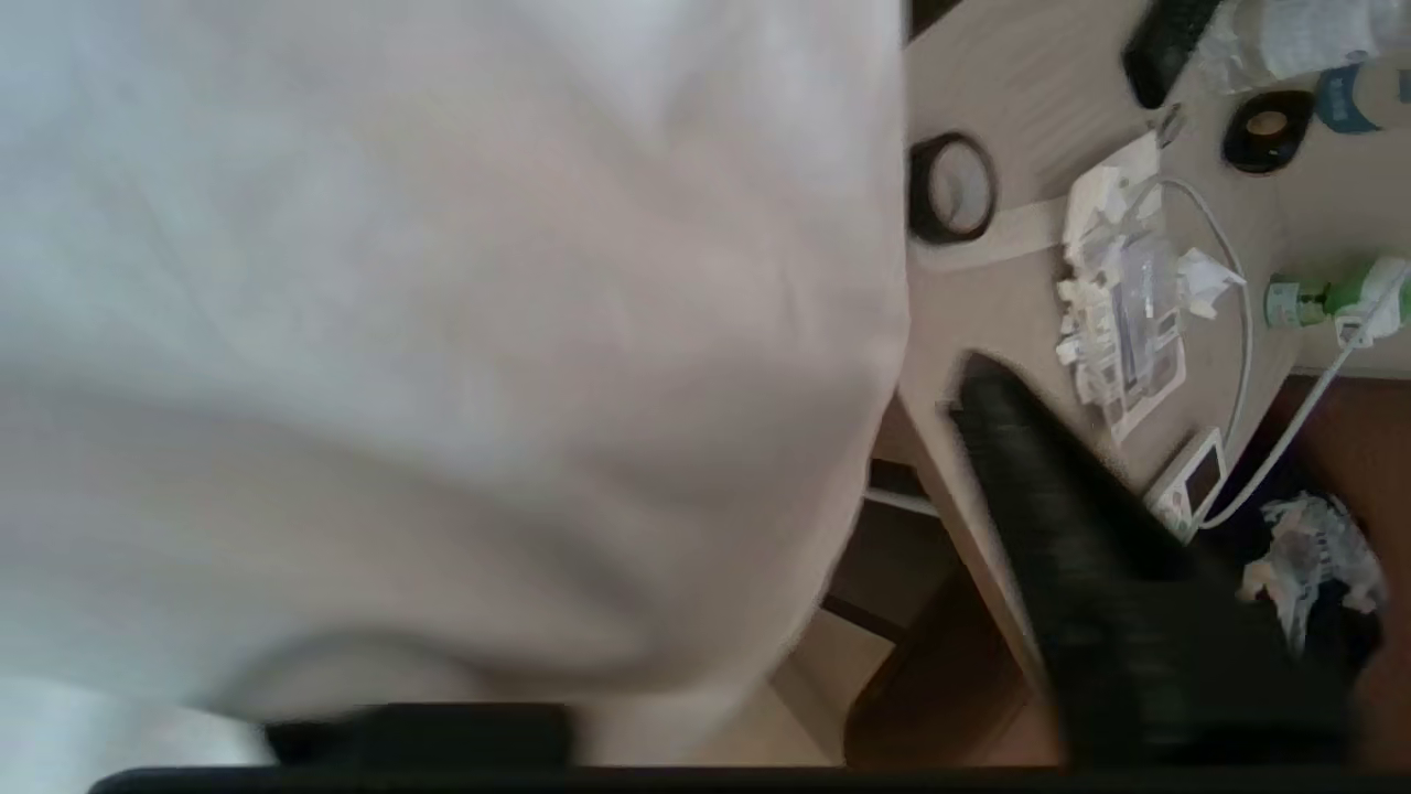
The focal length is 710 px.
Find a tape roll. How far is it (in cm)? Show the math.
Location: (954, 188)
Endpoints: (952, 131), (952, 244)
Span in the image = 244 − 131 = 113 px
Physical span ≈ 5.7 cm
Distance from the camera = focal length × physical span / span in the image = 710 × 5.7 / 113 = 35.8 cm
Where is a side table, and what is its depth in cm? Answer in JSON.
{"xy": [992, 288], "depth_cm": 39.6}
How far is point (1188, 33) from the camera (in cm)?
46.4
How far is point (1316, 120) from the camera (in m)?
0.56
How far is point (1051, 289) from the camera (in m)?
0.43
